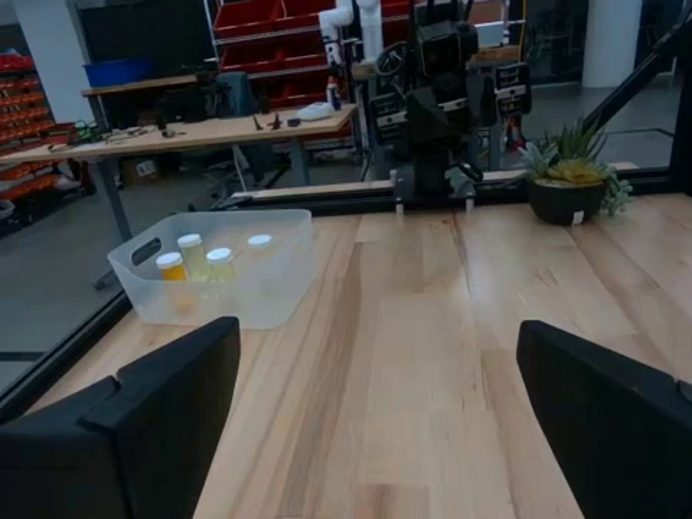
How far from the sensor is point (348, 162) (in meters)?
3.604

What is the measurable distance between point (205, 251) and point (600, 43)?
18.140 feet

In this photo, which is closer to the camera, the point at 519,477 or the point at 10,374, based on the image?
the point at 519,477

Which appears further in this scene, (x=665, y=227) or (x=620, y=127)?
(x=620, y=127)

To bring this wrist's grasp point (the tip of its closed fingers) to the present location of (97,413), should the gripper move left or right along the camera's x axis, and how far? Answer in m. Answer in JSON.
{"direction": "left", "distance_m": 0.043}

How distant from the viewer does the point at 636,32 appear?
4676 mm

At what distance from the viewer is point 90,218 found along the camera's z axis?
4018mm

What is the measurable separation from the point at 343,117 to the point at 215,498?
2.064 metres

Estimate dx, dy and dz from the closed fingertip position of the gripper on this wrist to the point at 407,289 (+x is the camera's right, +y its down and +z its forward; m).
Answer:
(0.057, 0.012, 0.405)

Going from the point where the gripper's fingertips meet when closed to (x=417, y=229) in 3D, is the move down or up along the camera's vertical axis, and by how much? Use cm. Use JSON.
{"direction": "up", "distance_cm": 6.2}

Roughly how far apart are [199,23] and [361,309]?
14.365 ft

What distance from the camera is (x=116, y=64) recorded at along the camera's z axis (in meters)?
4.141

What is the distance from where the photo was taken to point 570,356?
8.7cm

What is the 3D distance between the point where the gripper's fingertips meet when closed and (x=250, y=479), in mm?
241

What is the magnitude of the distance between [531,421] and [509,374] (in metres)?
0.052

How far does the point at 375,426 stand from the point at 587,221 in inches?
17.65

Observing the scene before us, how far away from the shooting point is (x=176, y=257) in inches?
19.71

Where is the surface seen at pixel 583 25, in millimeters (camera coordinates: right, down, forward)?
(2498, -2469, 4890)

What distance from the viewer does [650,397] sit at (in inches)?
2.72

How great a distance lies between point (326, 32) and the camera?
7.814ft

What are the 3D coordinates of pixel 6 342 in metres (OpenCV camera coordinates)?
(-1.665, 0.407, 2.264)

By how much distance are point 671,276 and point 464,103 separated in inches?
11.15

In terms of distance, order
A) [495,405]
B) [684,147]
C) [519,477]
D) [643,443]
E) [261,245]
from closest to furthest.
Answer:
[643,443] → [519,477] → [495,405] → [261,245] → [684,147]

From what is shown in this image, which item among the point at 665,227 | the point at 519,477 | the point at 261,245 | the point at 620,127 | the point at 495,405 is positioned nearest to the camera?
the point at 519,477

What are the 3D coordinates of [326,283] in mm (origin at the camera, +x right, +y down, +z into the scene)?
(-23, 28, 549)

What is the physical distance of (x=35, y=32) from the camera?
416.9cm

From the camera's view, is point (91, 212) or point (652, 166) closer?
point (652, 166)
